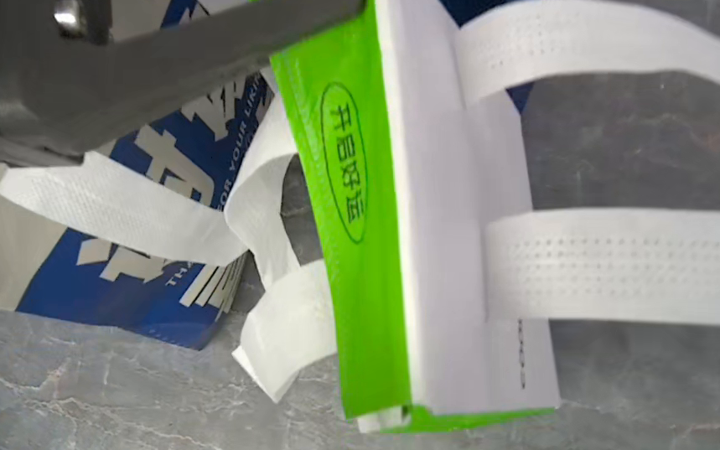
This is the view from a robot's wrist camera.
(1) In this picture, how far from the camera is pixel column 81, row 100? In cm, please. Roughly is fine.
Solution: about 10 centimeters
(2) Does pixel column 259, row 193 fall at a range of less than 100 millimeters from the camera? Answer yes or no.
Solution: no
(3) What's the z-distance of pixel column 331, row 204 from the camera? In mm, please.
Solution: about 145 millimeters
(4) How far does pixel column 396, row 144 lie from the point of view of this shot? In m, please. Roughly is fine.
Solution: about 0.13 meters
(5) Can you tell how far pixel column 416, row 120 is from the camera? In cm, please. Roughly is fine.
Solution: about 14 centimeters
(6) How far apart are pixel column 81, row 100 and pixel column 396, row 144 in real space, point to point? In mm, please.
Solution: about 66 millimeters
